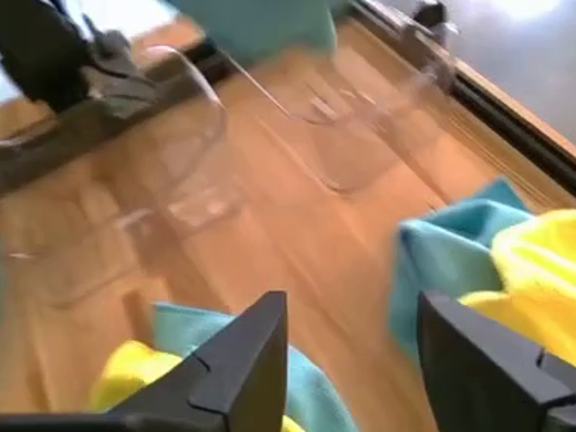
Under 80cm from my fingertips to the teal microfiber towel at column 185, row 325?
yes
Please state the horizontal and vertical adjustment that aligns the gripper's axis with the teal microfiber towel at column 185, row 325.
11.7cm to the left / 16.7cm down
